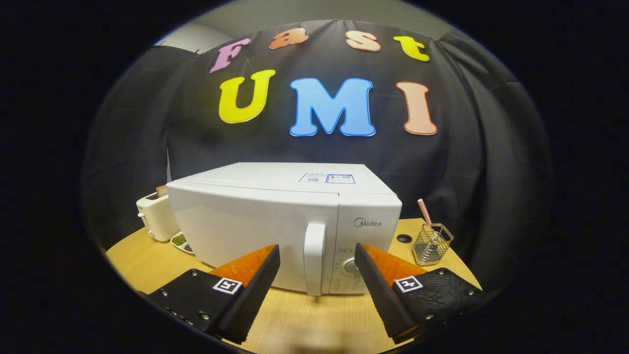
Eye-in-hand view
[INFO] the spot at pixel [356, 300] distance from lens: 8.6 inches
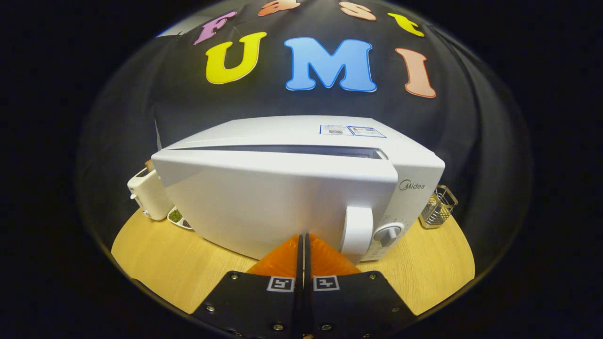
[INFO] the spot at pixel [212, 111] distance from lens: 20.8 inches
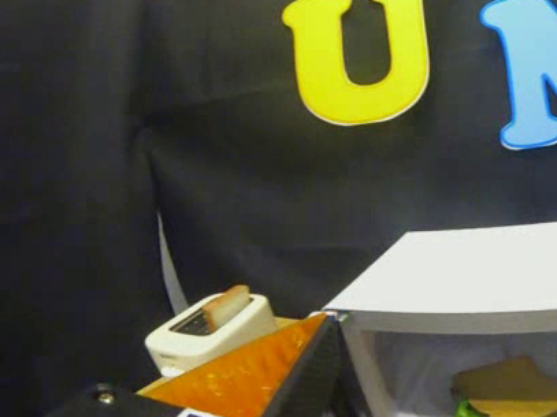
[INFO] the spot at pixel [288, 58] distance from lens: 34.0 inches
